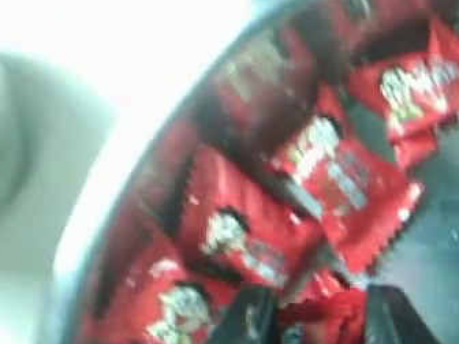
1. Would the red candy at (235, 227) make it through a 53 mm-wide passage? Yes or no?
Yes
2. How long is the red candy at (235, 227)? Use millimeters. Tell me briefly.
Roughly 33 mm at its longest.
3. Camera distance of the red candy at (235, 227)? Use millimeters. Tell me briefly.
164 mm.
